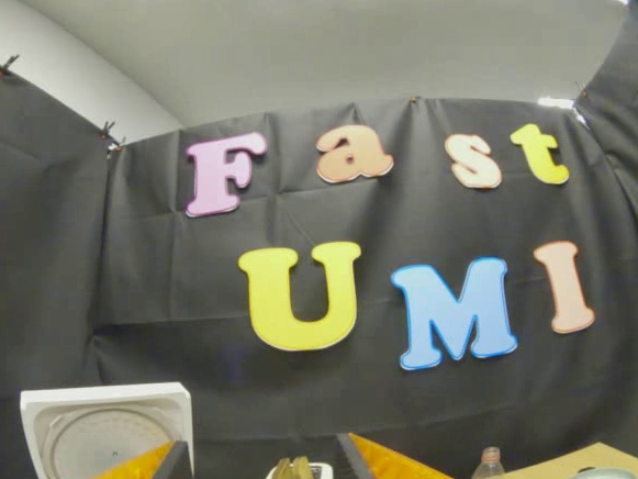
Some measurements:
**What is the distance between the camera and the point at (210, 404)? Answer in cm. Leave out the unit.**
82.9

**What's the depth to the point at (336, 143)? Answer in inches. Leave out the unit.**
45.4

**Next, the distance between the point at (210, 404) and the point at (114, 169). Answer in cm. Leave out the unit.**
110.6

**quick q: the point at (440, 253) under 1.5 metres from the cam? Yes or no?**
Yes.

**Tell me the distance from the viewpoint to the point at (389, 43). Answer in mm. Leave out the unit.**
2154

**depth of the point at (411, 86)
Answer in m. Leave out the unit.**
2.526

